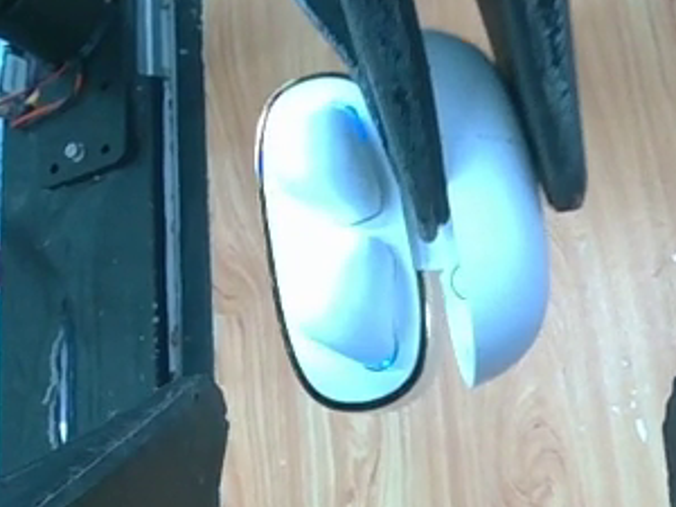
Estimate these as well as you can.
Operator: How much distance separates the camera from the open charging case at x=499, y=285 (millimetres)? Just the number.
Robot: 125
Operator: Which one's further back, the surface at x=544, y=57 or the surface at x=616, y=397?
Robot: surface at x=616, y=397
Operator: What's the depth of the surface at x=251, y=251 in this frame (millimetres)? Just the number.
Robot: 502
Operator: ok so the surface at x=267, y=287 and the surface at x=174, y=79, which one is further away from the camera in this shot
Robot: surface at x=174, y=79
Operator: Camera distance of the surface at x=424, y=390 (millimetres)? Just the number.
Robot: 427
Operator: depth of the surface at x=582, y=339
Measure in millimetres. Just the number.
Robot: 390
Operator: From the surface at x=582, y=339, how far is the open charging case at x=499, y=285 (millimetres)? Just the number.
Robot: 279
